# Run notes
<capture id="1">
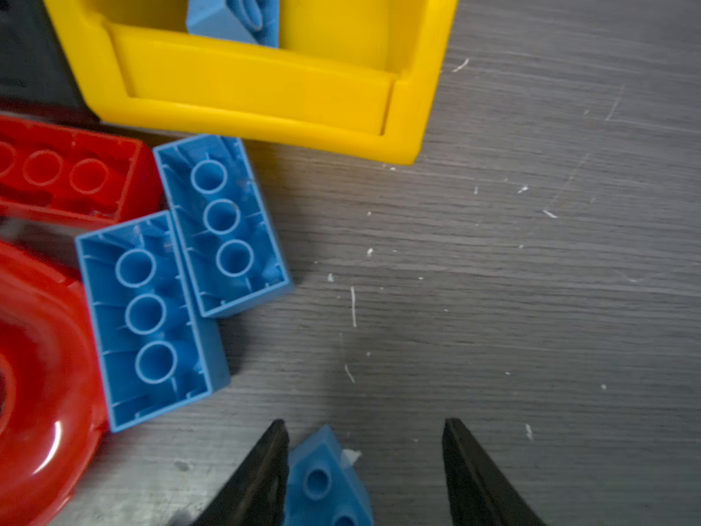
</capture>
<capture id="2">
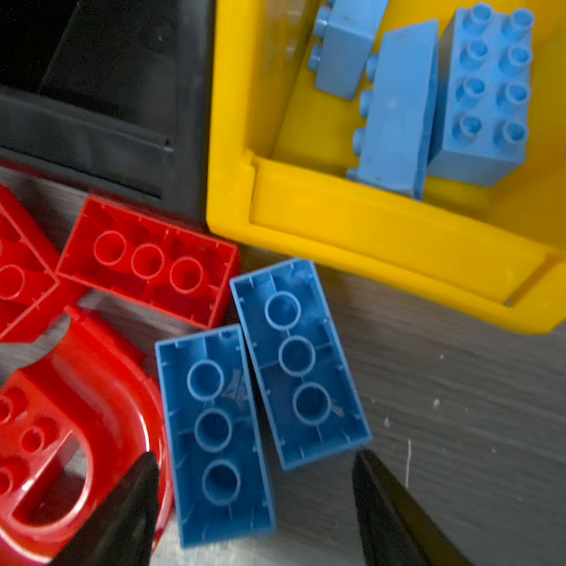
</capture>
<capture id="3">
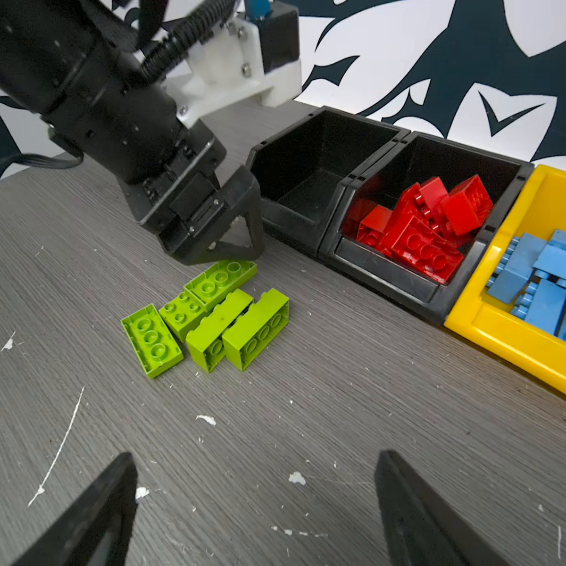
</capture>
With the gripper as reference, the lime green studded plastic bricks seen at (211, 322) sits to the left.
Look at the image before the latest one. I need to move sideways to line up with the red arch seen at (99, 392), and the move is 0.060 meters left.
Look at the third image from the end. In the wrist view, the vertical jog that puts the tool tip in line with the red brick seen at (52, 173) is 0.066 meters up.
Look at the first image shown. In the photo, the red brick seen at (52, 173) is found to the left of the gripper.
